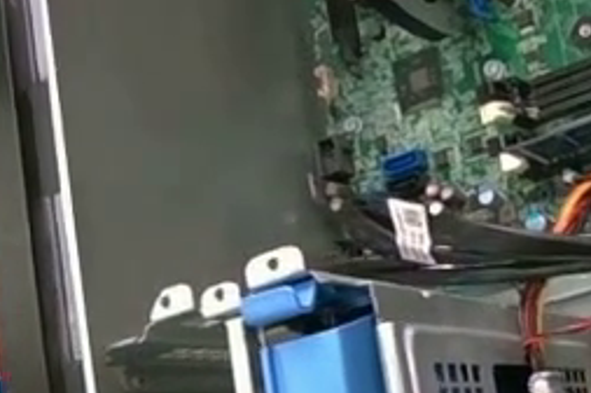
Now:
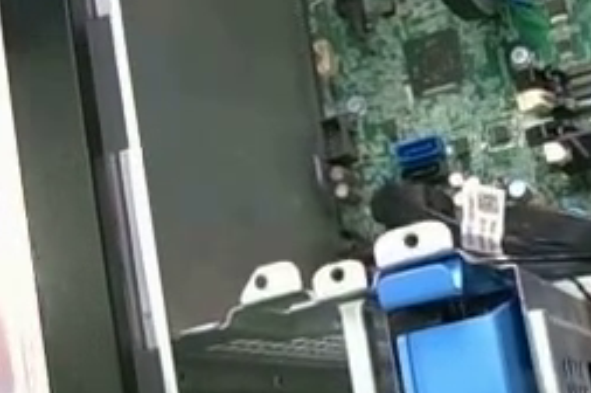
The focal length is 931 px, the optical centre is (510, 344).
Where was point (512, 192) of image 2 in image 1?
[480, 201]
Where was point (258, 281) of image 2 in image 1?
[163, 301]
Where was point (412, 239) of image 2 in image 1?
[273, 263]
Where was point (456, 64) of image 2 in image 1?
[437, 80]
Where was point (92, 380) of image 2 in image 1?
[29, 388]
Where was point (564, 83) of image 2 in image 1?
[524, 93]
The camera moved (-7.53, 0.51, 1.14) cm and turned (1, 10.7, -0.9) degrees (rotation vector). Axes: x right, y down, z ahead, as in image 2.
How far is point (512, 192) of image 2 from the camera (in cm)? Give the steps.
Same point in image 1: (480, 201)
Lens distortion: small
Without the rotation = (480, 201) rotated by (-1, -10.7, 0.9) degrees = (305, 213)
Disparity in x = 305 - 512 = -207 px
Pixels from centre = 305 - 510 = -205 px
Depth = (focal length * move right - pixels from centre * move ahead) / disparity = (931 * (-7.53) - (-205) * 1.14) / (-207) = (-7010.43 - (-233.7)) / (-207) = -6776.73 / (-207) = 32.7 cm
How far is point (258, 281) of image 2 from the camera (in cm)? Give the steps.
Same point in image 1: (163, 301)
Lens distortion: small
Without the rotation = (163, 301) rotated by (-1, -10.7, 0.9) degrees = (-51, 307)
Disparity in x = -51 - 258 = -309 px
Pixels from centre = -51 - 510 = -561 px
Depth = (focal length * move right - pixels from centre * move ahead) / disparity = (931 * (-7.53) - (-561) * 1.14) / (-309) = (-7010.43 - (-639.54)) / (-309) = -6370.89 / (-309) = 20.6 cm
